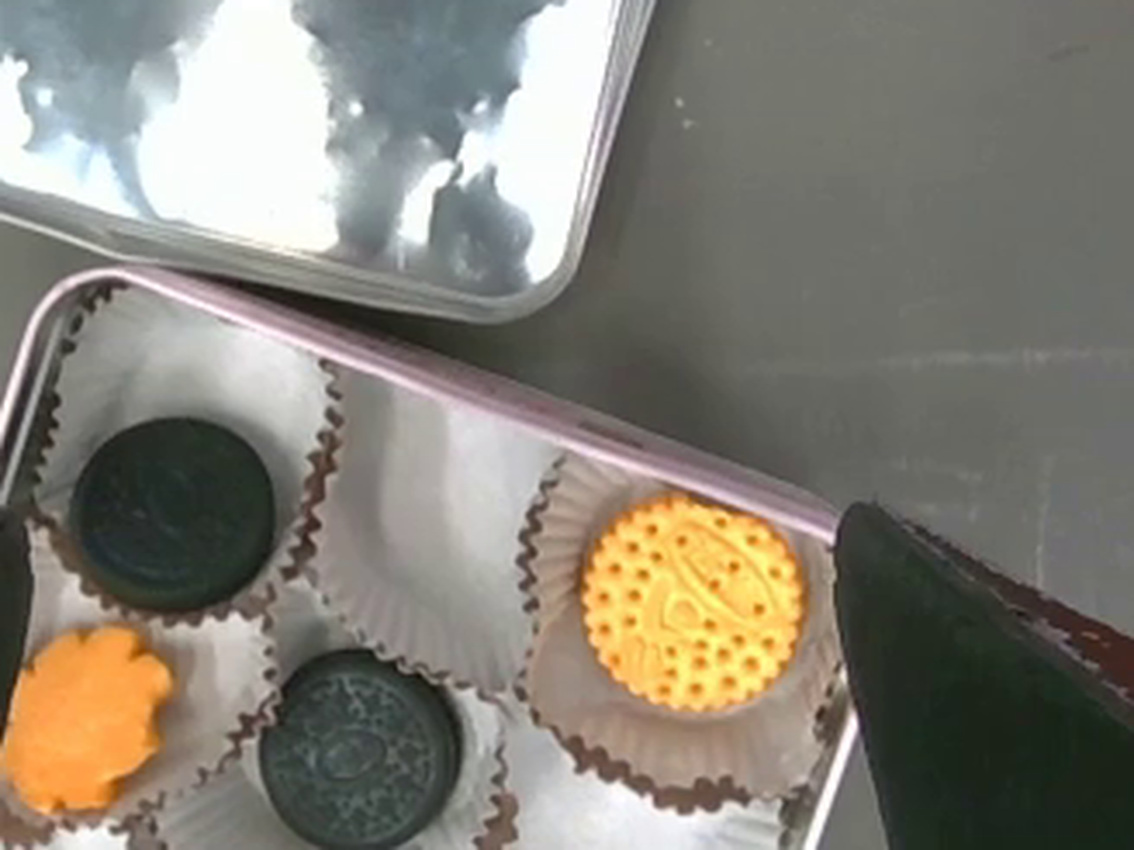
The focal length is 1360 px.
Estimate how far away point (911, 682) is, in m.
0.126
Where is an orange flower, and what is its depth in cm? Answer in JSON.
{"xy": [84, 720], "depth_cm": 30.8}
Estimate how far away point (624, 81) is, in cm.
30.4
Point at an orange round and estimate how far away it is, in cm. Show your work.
Location: (693, 599)
Edge pixels: (581, 570), (798, 642)
Apparent span = √((798 − 581)² + (642 − 570)²) = 229 px
True span ≈ 4.8 cm
Distance from the camera = focal length × true span / apparent span = 1360 × 4.8 / 229 = 28.5 cm
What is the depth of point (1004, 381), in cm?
29.5
